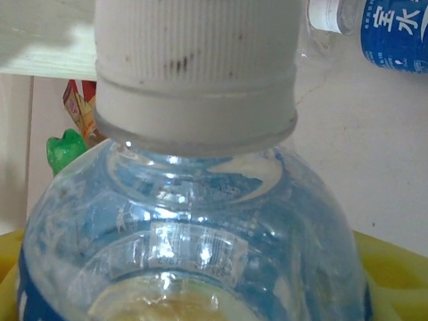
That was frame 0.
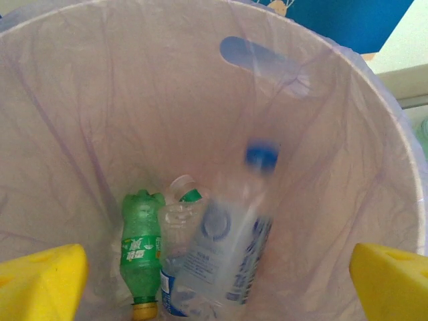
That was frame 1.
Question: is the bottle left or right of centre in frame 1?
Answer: Left

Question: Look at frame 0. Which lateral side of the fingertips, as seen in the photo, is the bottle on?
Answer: Right

